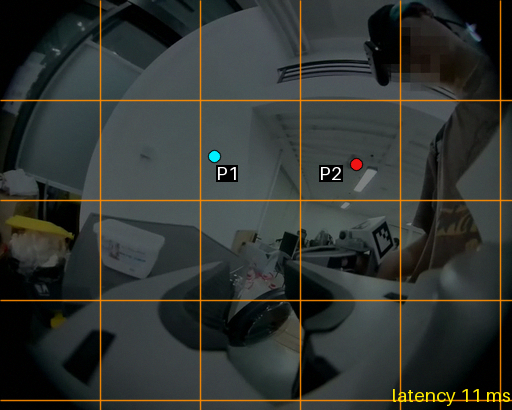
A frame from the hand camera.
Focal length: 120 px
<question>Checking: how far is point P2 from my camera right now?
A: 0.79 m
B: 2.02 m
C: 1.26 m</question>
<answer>B</answer>
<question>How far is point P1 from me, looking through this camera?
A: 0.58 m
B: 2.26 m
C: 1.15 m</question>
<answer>C</answer>
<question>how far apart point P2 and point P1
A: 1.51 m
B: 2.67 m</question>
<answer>B</answer>
